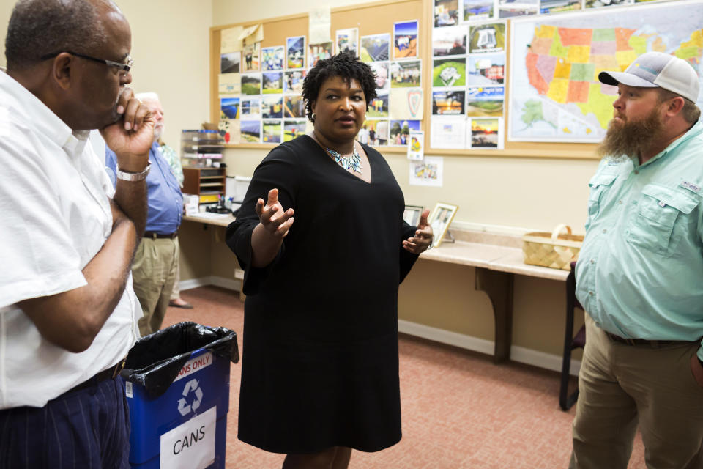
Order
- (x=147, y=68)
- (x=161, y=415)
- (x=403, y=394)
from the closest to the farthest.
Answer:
(x=161, y=415) < (x=403, y=394) < (x=147, y=68)

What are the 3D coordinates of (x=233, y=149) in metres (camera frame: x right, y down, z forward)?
(-1.11, -0.80, 5.20)

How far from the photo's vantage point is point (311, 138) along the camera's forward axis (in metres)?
1.64

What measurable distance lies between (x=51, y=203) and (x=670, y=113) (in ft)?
5.73

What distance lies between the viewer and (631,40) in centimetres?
307

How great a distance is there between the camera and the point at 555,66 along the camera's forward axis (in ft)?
10.9

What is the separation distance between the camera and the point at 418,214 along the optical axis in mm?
3893

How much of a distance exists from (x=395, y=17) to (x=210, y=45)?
211 cm

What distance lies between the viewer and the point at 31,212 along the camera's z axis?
0.81 metres

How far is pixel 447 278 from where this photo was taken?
3.93m

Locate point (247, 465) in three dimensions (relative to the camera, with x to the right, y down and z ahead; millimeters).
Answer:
(-450, 997, 2395)

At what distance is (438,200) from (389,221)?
2.34 m

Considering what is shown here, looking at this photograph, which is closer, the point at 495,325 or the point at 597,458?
the point at 597,458

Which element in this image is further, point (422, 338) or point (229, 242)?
point (422, 338)

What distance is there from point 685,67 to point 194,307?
399cm

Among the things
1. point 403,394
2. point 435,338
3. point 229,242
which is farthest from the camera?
point 435,338

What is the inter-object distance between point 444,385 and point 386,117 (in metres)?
1.97

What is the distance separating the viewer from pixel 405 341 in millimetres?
4035

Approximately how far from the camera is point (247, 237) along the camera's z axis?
4.73ft

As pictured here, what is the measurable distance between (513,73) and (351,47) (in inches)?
52.1

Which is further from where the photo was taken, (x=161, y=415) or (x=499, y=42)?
(x=499, y=42)

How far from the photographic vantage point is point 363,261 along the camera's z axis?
156cm

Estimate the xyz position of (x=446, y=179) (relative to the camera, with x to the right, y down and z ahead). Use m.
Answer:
(0.66, -0.38, 3.87)
